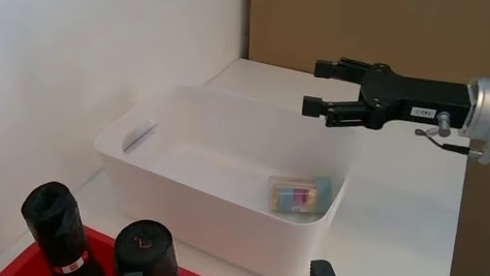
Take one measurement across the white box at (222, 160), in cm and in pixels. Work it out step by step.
Actual size ≈ 21.7 cm
Opposite edges: (187, 241), (249, 99)
Apparent size = √((249 − 187)² + (241 − 99)²) = 155 px
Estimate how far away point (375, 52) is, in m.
0.798
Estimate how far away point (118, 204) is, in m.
0.580
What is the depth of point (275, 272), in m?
0.454
